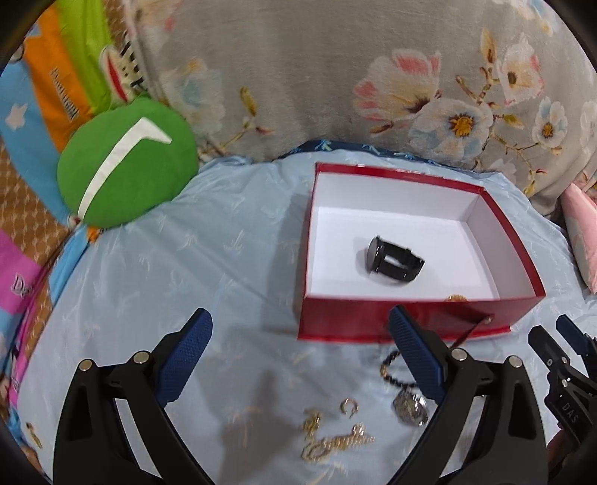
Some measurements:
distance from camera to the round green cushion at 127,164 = 36.7 centimeters
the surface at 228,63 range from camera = 33.7 centimeters
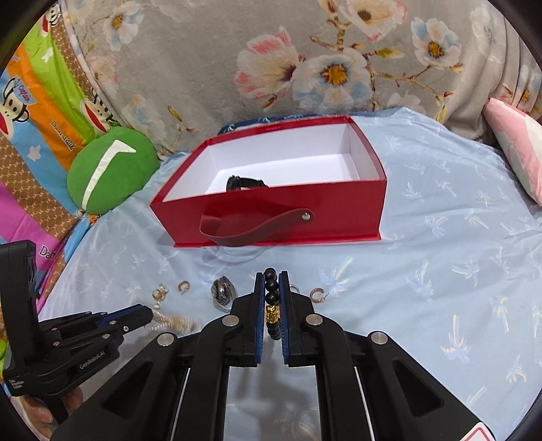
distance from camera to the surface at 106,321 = 12.7 centimeters
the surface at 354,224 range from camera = 24.9 centimeters
